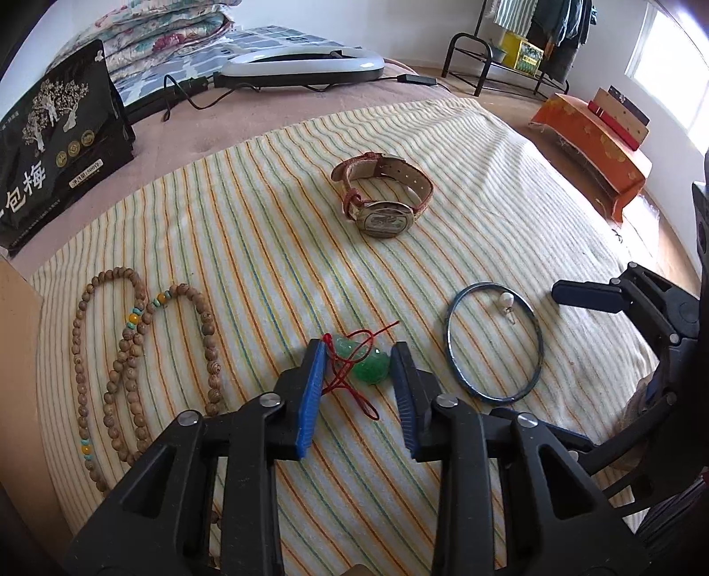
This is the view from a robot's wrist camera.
**What's the camera depth reading for the jade pendant @ 370,366, in centimetres? No need to be exact. Return JSON.**
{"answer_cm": 12}

**Please tell me whether the spot at 243,244 or the spot at 228,81 is farther from the camera. Return JSON.**
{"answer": "spot at 228,81"}

**Please determine whether the spot at 447,182 is closer to the camera than the spot at 492,68. Return JSON.**
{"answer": true}

